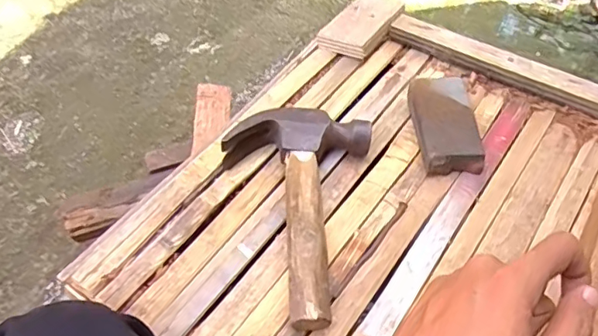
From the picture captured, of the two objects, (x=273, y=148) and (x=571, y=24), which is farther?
(x=571, y=24)

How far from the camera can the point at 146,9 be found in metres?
1.28

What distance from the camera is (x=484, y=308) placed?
25.8 cm

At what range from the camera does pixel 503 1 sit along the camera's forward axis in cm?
126.7

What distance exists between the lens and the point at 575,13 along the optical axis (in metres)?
1.25

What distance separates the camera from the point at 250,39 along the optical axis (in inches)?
47.87

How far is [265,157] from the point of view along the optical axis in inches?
17.97

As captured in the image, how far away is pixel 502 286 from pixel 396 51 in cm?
34.5

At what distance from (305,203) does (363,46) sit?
20.4 centimetres

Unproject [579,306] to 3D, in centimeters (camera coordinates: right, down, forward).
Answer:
(14.4, 7.1, 26.3)

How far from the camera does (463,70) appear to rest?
1.714 ft

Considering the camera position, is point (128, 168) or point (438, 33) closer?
point (438, 33)

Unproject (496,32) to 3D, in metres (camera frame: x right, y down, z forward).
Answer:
(0.455, -0.312, 1.181)

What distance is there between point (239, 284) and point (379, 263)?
0.11m

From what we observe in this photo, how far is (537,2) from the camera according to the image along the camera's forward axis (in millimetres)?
1318

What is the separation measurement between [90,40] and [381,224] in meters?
1.04

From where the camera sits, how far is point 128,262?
39.4 cm

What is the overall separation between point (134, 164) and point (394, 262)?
2.293 ft

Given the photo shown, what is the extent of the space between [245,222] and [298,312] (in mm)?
99

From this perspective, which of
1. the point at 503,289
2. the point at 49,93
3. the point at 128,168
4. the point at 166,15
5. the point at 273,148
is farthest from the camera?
the point at 166,15

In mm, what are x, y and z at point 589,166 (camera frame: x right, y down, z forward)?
(253, -1, 445)

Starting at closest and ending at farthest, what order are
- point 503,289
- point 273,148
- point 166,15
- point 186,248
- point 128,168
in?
point 503,289 < point 186,248 < point 273,148 < point 128,168 < point 166,15
